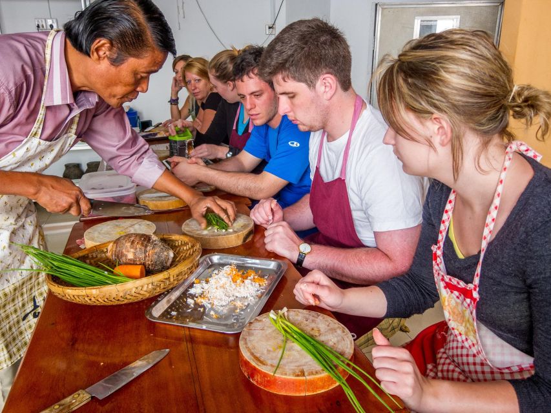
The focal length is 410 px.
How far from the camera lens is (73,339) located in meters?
1.15

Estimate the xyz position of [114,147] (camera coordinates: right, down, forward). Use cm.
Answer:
(-85, -31, 215)

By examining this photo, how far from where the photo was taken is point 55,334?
1.17 metres

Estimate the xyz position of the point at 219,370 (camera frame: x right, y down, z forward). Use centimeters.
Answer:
(-14, 41, 103)

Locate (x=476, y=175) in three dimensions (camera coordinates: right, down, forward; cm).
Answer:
(54, -8, 112)

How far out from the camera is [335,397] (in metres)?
0.94

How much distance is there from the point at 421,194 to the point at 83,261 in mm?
1332

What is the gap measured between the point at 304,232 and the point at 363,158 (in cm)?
84

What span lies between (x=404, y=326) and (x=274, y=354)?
1282 millimetres

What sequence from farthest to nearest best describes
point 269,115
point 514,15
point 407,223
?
point 514,15 > point 269,115 > point 407,223

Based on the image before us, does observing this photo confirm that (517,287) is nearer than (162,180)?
Yes

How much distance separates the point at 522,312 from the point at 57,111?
183cm

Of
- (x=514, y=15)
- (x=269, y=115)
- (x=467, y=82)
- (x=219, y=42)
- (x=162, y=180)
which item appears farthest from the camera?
(x=219, y=42)

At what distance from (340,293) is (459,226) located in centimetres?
42

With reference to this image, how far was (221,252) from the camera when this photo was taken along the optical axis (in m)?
1.71

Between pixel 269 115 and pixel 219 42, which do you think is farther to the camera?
pixel 219 42

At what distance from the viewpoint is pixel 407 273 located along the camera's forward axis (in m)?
1.51

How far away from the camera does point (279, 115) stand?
270 centimetres

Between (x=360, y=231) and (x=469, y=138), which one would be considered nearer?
(x=469, y=138)

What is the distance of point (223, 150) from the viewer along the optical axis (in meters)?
3.76

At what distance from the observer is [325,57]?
5.88 ft

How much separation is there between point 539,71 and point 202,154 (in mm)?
3804

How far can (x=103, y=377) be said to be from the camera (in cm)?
101
